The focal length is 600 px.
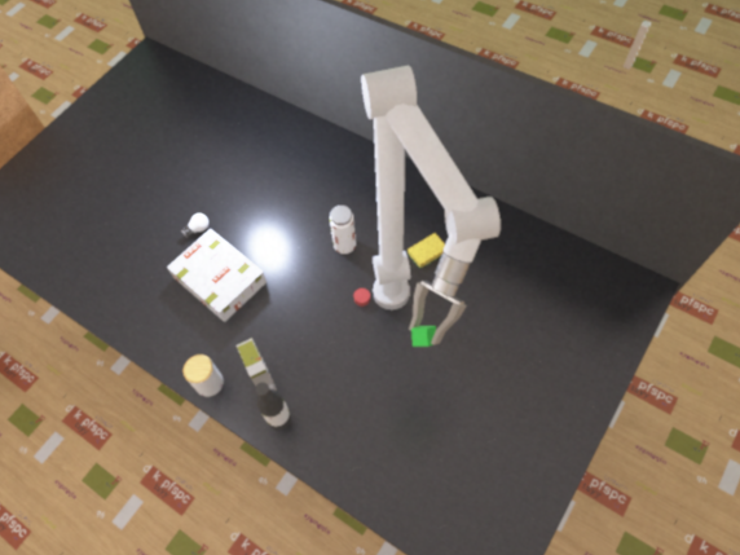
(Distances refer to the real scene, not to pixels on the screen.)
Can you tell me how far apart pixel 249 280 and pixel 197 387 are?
32.6cm

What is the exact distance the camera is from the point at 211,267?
1638 millimetres

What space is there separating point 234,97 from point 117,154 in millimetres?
433

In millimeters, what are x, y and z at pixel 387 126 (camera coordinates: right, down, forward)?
(30, -268, 1080)

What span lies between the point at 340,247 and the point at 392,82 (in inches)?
28.32

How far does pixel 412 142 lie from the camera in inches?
41.47

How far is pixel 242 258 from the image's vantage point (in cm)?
165.0

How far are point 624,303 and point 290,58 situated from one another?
3.890ft

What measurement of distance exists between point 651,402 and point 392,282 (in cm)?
115.5

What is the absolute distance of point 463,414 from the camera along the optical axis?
147.5cm

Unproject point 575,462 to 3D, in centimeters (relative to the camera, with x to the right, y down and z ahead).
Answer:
(47.9, 43.4, 141.2)

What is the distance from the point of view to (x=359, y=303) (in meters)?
1.622

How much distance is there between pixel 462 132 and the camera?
5.449 feet

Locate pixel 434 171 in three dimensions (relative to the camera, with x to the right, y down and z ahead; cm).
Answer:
(11.1, -18.5, 106.6)

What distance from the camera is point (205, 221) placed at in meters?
1.741

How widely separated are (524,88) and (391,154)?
0.478 meters

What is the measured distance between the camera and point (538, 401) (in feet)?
4.878

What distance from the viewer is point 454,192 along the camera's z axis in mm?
1075
